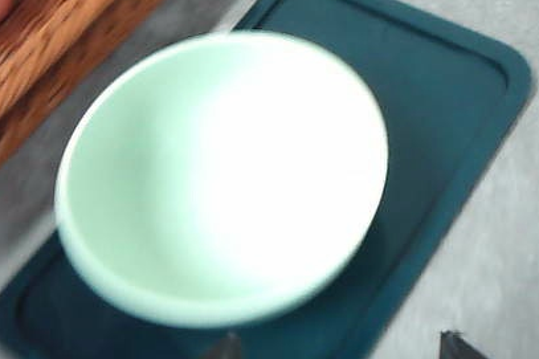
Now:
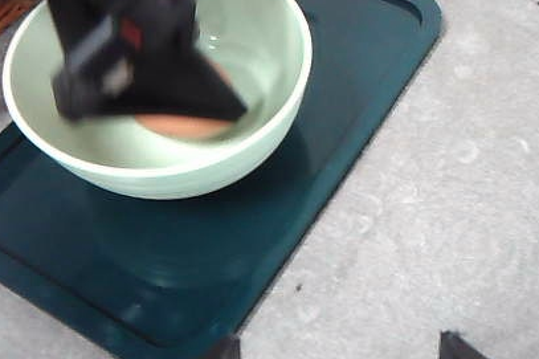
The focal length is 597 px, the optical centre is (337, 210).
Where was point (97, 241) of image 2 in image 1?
[157, 352]
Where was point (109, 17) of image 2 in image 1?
moved
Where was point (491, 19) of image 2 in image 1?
out of view
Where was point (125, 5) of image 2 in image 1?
moved
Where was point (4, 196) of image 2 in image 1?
[64, 298]
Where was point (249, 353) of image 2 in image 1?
out of view
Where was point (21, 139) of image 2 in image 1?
hidden
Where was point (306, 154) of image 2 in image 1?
[376, 249]
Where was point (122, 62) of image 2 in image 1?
moved
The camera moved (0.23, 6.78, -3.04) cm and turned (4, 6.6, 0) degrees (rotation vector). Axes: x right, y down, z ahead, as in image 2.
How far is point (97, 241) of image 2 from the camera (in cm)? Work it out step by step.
Match in image 1: (157, 352)
Lens distortion: small
With the camera's turn undone = (157, 352) rotated by (-4, -6.6, 0) degrees = (74, 404)
Disparity in y = 404 − 241 = 163 px
Pixels from centre = 404 − 210 = 194 px
Depth = (focal length × move down − pixels from centre × move ahead) ÷ disparity = (597 × 6.78 − 194 × (-3.04)) ÷ 163 = (4047.66 − (-589.76)) ÷ 163 = 4637.42 ÷ 163 = 28.5 cm
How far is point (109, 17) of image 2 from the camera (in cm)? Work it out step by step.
Match in image 1: it moved, so can't triangulate
Estimated depth ≈ 21.9 cm
